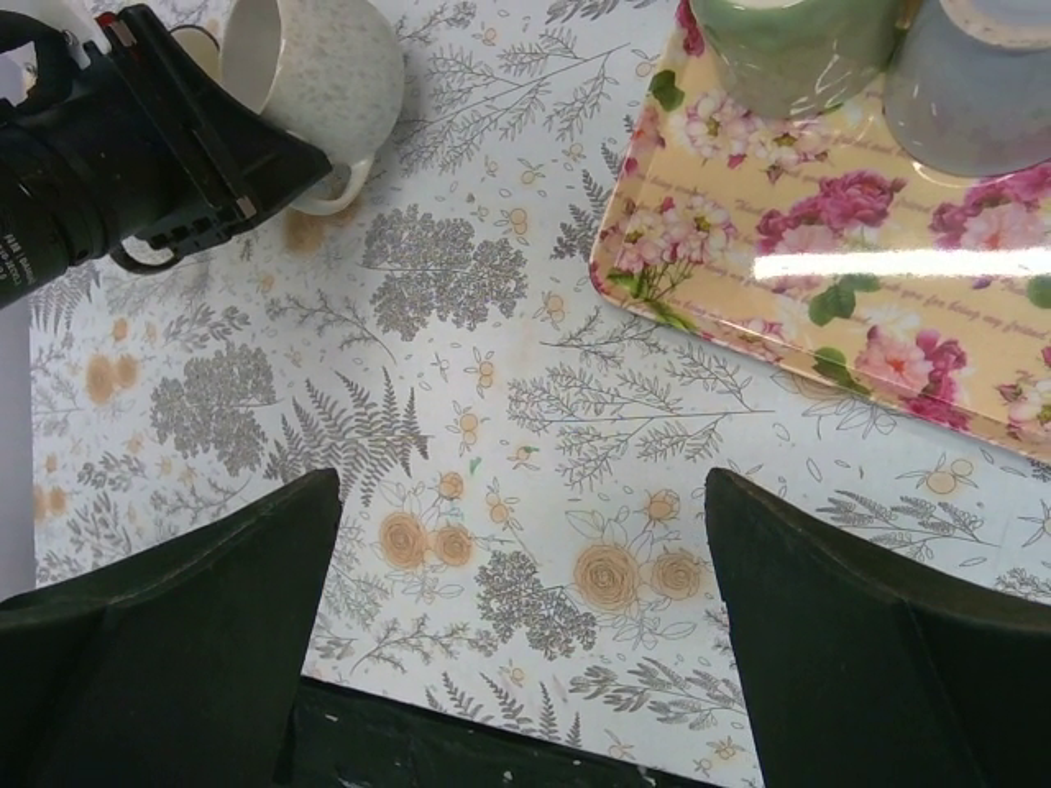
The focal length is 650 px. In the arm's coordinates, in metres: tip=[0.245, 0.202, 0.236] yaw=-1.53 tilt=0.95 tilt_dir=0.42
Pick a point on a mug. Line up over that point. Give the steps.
Mug: pixel (321, 74)
Spot straight below the gripper: (714, 432)
Error right in the image: about -0.187 m
Error up in the image: about 0.192 m
Image right, in the arm's axes = (cos(yaw), sin(yaw)) = (cos(-1.53), sin(-1.53)) = (0.041, -0.999)
Image up, in the arm's axes = (-sin(yaw), cos(yaw)) = (0.999, 0.041)
Move = error right * image right + error up * image up = -0.187 * (0.041, -0.999) + 0.192 * (0.999, 0.041) = (0.184, 0.195) m
Target = tip + move = (0.245, 0.202) + (0.184, 0.195) = (0.429, 0.397) m
Length of the move = sqrt(0.184^2 + 0.195^2) = 0.268 m
Lined up already (within 0.02 m)? 0.268 >= 0.02, so no
